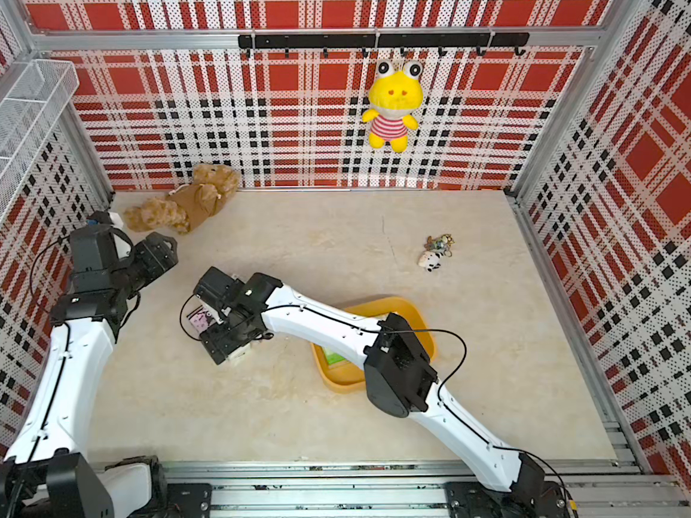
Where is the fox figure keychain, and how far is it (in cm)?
(445, 243), 110.2 cm
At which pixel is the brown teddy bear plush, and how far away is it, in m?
(182, 208), 1.074 m
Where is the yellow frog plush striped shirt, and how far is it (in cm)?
(395, 92), 92.8 cm
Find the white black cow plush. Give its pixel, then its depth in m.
(431, 261), 1.064 m
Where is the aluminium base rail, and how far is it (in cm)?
(384, 517), 74.5 cm
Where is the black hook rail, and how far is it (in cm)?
(285, 41), 89.6 cm
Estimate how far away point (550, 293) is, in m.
1.048
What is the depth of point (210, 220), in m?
1.149
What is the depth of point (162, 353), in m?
0.940
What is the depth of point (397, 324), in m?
0.605
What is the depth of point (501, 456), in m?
0.644
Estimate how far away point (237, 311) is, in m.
0.684
